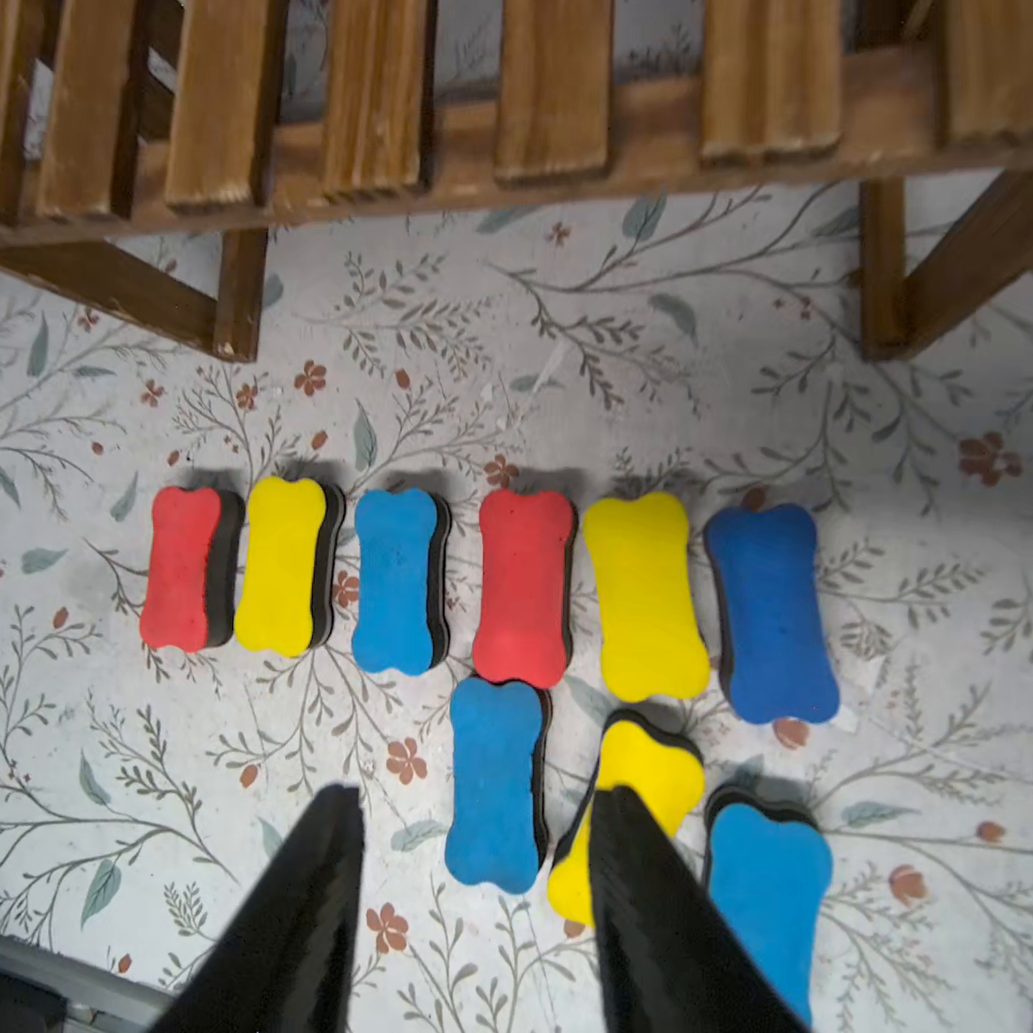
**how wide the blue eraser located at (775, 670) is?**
3.3 cm

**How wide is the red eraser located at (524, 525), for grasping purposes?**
3.4 cm

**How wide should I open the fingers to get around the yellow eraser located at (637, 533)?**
3.4 cm

